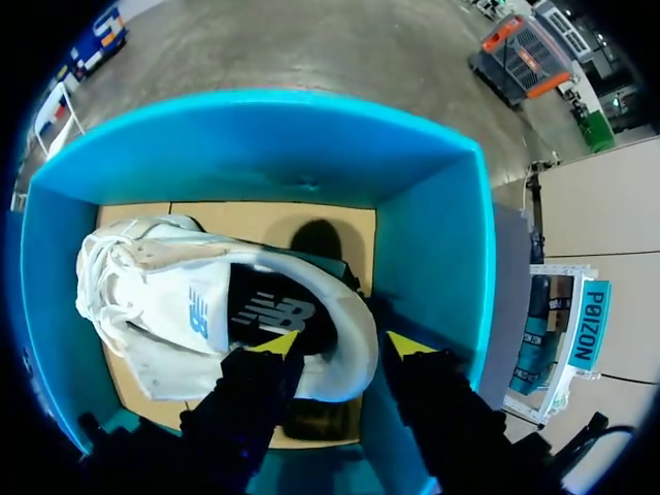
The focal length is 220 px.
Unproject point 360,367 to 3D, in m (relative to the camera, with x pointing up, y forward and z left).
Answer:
(-0.045, 0.078, -0.006)

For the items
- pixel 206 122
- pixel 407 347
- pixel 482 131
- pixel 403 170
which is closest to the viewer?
pixel 206 122

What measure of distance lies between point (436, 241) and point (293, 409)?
21.6 cm

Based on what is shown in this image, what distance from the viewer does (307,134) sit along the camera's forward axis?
0.084m

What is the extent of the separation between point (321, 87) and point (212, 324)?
4.572 ft

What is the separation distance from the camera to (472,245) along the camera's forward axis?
86 mm

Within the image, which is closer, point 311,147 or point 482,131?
point 311,147

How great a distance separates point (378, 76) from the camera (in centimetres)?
111.0

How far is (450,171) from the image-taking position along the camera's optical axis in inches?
3.94

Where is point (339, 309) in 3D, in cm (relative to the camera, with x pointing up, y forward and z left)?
(-2.5, 9.3, 0.2)

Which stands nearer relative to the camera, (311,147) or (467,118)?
(311,147)

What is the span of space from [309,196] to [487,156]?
1.759m

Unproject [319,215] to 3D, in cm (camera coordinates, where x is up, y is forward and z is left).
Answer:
(3.6, 19.8, 2.3)

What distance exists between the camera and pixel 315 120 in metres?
0.073

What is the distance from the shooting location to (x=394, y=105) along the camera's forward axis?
3.677ft

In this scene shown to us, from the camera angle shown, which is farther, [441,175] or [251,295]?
[251,295]

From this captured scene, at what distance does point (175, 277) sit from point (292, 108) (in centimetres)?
10.5

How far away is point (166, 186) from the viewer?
124mm

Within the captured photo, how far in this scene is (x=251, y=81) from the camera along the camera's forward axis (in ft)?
3.038

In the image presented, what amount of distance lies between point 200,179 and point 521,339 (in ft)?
1.661

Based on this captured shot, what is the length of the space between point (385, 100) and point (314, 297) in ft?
4.630

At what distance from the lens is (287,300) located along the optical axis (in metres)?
0.151

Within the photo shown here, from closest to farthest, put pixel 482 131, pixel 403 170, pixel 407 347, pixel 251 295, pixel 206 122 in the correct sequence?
pixel 206 122
pixel 407 347
pixel 403 170
pixel 251 295
pixel 482 131
